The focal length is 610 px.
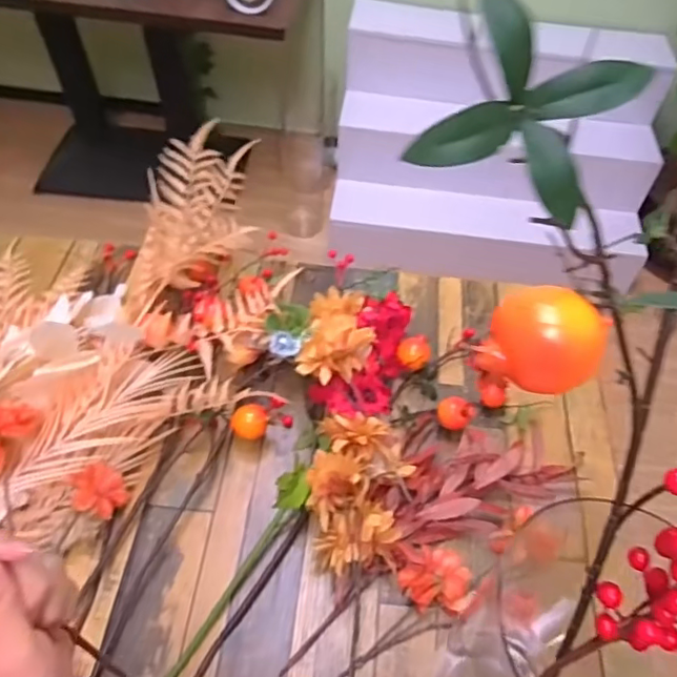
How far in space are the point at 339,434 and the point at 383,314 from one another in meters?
0.224

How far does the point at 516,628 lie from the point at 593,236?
0.578m

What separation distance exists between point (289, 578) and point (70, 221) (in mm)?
1784

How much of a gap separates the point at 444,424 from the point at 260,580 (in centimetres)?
30.1

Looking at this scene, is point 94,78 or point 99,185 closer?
point 94,78

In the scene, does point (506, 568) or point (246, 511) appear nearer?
point (506, 568)

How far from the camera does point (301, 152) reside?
1.829 metres

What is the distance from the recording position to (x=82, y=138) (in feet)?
6.799

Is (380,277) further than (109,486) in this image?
Yes

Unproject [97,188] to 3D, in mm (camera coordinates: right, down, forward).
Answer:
(-827, -520, 2160)

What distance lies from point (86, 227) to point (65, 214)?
2.96 inches

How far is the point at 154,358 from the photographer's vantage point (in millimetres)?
810

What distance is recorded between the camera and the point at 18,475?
2.356ft

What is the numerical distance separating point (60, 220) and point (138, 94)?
1.692 ft

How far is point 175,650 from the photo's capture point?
27.19 inches

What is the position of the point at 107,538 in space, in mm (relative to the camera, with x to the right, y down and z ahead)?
(-270, 236, 753)

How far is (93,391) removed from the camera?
75.8 centimetres

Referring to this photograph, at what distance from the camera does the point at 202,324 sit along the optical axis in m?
0.851

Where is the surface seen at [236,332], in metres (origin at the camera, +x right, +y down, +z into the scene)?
(-0.138, -0.009, 0.846)

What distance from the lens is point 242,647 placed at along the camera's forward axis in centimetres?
69.4

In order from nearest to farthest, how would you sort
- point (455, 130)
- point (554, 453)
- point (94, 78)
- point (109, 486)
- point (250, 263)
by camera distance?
1. point (455, 130)
2. point (109, 486)
3. point (554, 453)
4. point (250, 263)
5. point (94, 78)

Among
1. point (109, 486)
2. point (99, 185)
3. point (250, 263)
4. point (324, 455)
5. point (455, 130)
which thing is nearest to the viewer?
point (455, 130)

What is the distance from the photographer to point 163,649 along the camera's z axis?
691 mm
